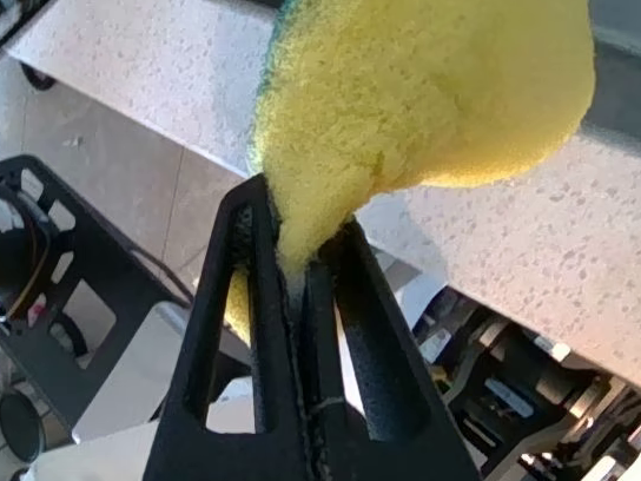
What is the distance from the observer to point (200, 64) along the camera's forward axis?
487 mm

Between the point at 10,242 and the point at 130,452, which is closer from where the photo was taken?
the point at 130,452

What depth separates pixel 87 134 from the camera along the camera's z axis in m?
1.917

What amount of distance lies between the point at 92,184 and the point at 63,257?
136.1 centimetres

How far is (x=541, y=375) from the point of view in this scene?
1113mm

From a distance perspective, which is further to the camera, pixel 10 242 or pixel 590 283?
pixel 10 242

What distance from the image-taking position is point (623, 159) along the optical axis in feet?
1.168

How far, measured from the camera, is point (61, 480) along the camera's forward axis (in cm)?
32.8

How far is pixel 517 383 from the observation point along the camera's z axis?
112.2 cm

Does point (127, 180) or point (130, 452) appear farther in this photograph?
point (127, 180)

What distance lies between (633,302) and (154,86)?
324 mm

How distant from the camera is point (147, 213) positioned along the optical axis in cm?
183.0

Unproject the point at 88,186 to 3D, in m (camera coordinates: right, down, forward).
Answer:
(-0.611, -0.139, 1.926)

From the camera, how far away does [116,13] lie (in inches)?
20.57

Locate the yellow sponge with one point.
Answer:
(425, 37)

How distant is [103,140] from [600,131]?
5.502 feet

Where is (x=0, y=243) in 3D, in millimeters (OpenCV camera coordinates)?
(-260, 3, 584)

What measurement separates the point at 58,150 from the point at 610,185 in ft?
6.079
